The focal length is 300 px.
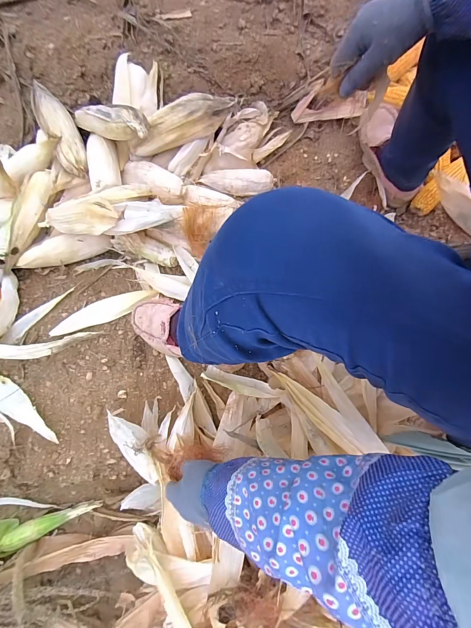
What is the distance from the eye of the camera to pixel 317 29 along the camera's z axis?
70.6 cm

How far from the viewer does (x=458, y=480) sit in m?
0.17

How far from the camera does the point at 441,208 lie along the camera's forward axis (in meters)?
0.68

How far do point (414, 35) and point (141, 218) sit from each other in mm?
453

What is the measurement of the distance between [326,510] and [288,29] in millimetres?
937

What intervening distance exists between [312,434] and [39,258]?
2.099 ft

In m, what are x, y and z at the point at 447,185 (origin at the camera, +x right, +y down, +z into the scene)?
(0.430, -0.261, 0.617)

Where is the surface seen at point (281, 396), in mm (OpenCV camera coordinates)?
(79, 142, 523)

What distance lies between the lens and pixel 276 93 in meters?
0.73

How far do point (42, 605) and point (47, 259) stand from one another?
2.225ft

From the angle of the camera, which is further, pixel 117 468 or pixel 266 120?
pixel 266 120

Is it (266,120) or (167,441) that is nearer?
(167,441)

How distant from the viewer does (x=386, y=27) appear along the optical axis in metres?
0.33

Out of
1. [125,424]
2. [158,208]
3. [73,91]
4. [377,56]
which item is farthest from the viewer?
[73,91]

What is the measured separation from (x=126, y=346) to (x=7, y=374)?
0.771 ft

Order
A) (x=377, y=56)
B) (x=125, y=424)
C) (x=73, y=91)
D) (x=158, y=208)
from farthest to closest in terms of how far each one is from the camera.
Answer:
(x=73, y=91) > (x=158, y=208) > (x=125, y=424) > (x=377, y=56)

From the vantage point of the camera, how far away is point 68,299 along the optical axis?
63.8 cm

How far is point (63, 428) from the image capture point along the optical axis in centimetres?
58.7

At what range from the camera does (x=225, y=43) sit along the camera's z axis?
702 millimetres

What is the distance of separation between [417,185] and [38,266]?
0.83 meters

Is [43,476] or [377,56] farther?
[43,476]

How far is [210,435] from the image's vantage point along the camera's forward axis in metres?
0.56

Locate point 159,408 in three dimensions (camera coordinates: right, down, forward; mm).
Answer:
(-148, 183, 591)
